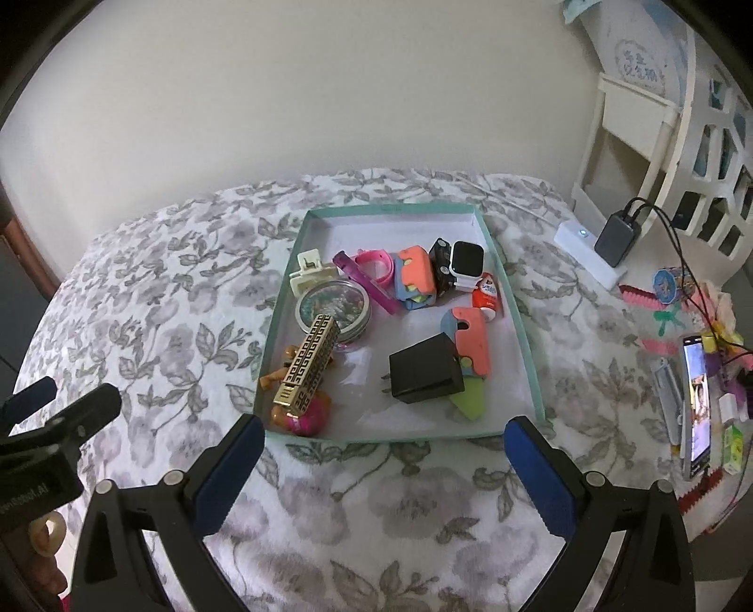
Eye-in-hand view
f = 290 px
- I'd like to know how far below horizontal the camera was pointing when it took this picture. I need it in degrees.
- Approximately 51 deg.
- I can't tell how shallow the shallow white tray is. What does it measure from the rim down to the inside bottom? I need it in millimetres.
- Approximately 22 mm.
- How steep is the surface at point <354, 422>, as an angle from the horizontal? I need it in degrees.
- Approximately 1 deg.
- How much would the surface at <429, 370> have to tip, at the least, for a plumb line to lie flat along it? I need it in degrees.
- Approximately 57 deg.
